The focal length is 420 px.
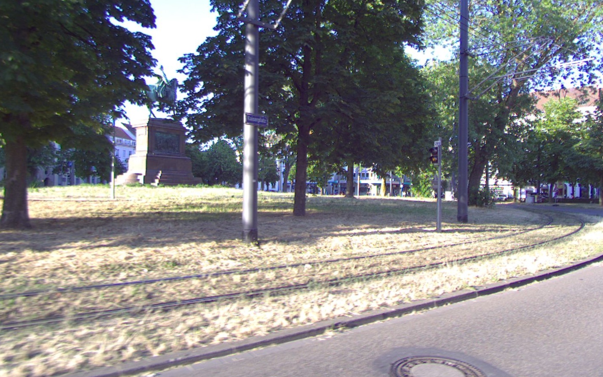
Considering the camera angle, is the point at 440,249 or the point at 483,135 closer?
the point at 440,249

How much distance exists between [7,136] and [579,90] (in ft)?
92.6

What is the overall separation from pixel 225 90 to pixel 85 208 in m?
6.38

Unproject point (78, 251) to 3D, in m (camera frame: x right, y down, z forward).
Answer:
(-4.24, 1.14, 8.04)

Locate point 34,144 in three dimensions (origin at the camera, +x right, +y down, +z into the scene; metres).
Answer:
(-6.30, -1.00, 9.98)

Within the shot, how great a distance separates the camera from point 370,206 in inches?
856

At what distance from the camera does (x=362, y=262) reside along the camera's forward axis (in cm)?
842

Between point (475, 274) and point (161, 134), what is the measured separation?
35.2 meters

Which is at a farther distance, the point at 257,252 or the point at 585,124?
the point at 585,124

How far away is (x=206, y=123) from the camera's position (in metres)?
11.8

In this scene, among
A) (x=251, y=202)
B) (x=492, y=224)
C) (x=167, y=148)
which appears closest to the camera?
(x=251, y=202)

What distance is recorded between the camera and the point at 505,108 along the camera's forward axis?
28.5 metres

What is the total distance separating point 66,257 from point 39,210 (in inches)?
276

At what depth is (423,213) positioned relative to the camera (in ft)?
62.1

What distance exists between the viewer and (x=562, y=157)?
47.9m

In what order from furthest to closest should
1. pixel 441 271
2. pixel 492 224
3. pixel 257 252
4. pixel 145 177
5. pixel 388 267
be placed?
1. pixel 145 177
2. pixel 492 224
3. pixel 257 252
4. pixel 388 267
5. pixel 441 271

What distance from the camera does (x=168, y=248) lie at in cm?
880

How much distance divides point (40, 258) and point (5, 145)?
13.6ft

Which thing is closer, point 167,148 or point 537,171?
point 167,148

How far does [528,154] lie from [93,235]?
5849cm

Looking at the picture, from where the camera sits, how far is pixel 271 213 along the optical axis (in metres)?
15.8

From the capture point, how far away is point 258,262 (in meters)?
8.46

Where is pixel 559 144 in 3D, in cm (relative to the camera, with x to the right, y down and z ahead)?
(3224, -529, 5272)
